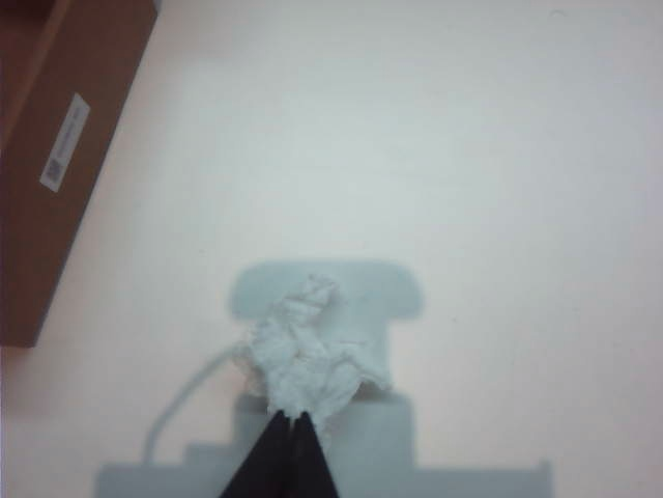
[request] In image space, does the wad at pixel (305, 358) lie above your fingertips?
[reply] Yes.
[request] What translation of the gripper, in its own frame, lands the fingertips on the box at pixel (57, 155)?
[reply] Approximately 4.4 inches left, 0.4 inches up and 4.9 inches forward.
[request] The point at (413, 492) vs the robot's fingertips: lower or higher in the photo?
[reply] The point at (413, 492) is lower in the photo.
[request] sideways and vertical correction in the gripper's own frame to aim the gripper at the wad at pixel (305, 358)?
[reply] The in-plane displacement from the gripper axis to the wad at pixel (305, 358) amounts to 0.2 inches left and 2.2 inches down.
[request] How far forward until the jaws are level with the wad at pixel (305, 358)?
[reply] Still 3.0 inches.
